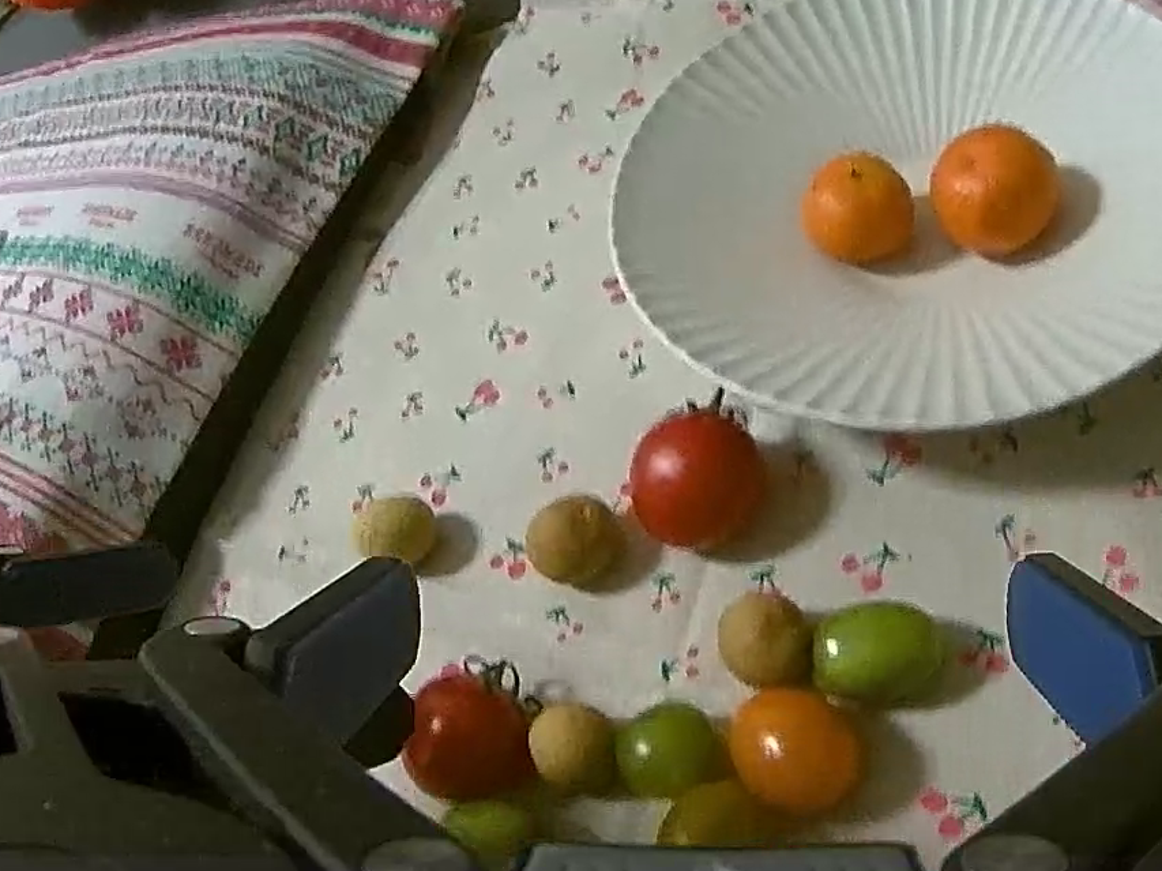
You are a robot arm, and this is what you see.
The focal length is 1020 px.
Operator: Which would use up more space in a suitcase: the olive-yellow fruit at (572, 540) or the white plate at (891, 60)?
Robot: the white plate
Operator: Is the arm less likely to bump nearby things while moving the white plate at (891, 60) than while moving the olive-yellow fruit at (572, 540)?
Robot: no
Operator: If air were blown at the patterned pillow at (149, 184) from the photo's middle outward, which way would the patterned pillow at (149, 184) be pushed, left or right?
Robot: left
